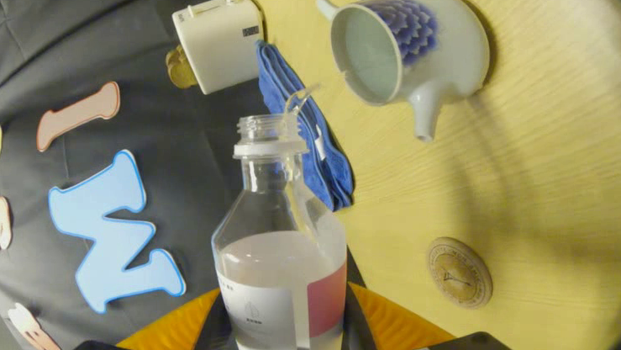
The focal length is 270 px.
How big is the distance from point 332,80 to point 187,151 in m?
0.39

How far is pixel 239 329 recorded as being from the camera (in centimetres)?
10.0

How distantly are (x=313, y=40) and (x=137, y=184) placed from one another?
1.676 feet

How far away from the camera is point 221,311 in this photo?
0.11m

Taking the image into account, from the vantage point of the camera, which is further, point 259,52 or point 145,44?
point 145,44

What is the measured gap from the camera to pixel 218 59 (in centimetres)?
49.0

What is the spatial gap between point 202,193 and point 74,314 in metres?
0.58

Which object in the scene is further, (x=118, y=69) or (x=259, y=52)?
(x=118, y=69)

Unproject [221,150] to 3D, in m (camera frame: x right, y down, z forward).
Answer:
(-0.200, -0.064, 0.581)

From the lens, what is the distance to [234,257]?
97mm

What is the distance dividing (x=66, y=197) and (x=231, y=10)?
2.167 feet

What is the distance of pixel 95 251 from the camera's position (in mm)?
474

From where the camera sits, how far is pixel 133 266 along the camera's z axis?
48.5 centimetres

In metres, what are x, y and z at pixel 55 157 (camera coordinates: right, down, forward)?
(-0.723, -0.057, 0.507)

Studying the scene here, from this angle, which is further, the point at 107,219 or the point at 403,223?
the point at 107,219

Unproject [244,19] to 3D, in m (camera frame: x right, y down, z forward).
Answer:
(-0.116, -0.339, 0.425)

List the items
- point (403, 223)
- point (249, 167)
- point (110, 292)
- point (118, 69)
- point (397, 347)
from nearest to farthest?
point (397, 347) < point (249, 167) < point (403, 223) < point (110, 292) < point (118, 69)

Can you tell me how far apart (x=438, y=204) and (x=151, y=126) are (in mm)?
639

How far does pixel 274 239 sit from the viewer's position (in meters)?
0.10

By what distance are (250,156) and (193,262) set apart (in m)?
0.52

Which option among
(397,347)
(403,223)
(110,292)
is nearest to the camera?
(397,347)

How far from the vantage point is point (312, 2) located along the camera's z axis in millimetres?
284

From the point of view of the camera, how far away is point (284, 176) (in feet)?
0.36
